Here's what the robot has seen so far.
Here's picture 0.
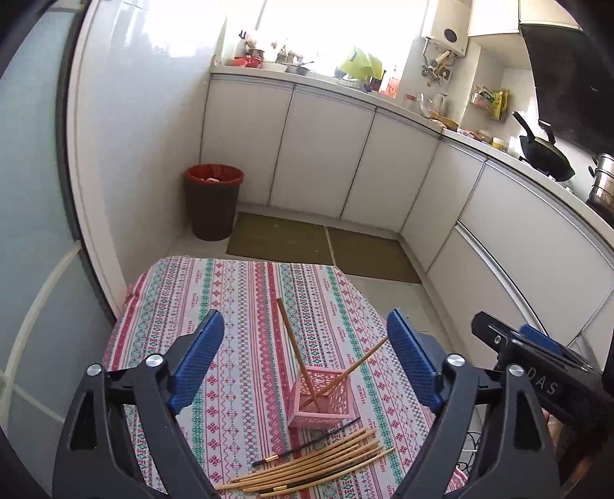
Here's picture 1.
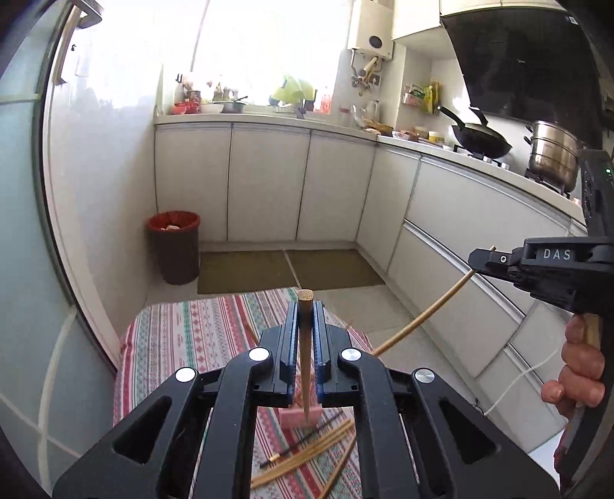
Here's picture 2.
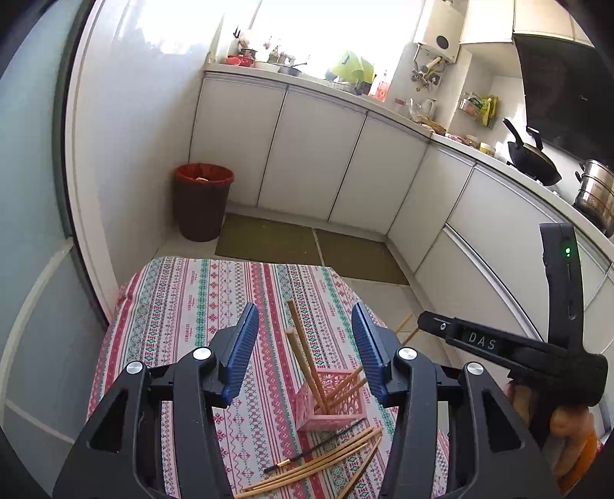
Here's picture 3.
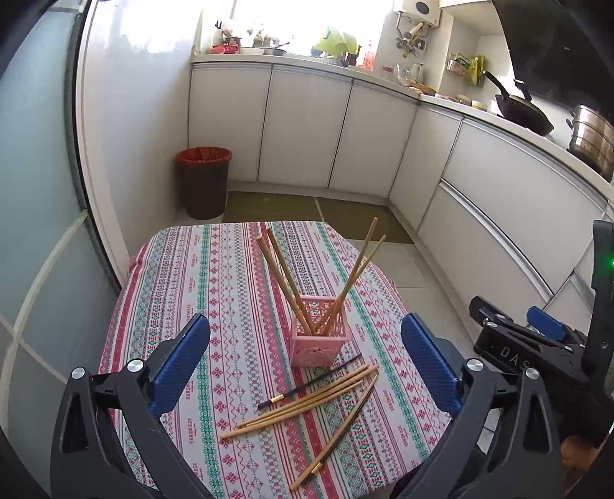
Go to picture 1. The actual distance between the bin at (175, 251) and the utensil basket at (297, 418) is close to 0.902 m.
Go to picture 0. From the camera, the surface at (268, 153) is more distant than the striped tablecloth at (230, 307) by 0.614 m.
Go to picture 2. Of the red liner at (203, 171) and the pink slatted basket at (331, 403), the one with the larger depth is the red liner.
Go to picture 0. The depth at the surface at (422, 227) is 1.185 m.
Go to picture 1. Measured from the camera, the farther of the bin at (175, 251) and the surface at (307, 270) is the surface at (307, 270).
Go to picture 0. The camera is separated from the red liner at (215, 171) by 1.048 m.
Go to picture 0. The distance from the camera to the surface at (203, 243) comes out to 1.028 m.
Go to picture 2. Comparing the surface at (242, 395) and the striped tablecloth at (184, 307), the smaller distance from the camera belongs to the surface at (242, 395).
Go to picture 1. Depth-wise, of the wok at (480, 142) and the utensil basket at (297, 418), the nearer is the utensil basket.
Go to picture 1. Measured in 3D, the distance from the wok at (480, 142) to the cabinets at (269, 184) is 1.089 m.
